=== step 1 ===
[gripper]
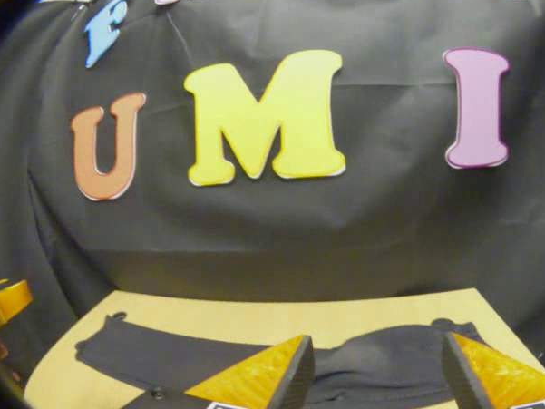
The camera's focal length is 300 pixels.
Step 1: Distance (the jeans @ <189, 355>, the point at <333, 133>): 648mm.
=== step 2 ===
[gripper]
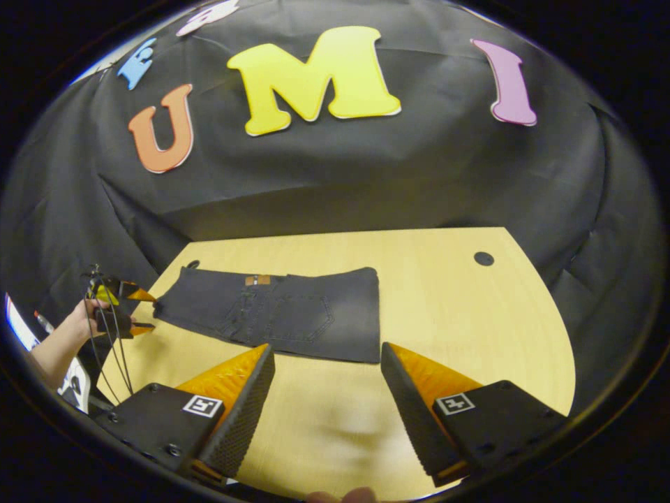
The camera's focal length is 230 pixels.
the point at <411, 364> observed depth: 114mm.
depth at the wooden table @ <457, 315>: 344mm.
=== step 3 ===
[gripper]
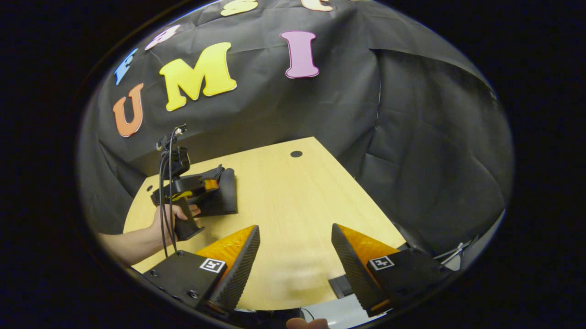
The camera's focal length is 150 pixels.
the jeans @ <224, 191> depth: 429mm.
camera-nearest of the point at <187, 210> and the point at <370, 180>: The point at <187, 210>.
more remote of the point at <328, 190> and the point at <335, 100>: The point at <335, 100>.
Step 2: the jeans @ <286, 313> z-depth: 397mm.
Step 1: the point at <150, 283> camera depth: 847mm.
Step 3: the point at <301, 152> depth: 591mm.
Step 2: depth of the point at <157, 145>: 482mm.
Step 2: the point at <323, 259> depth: 546mm.
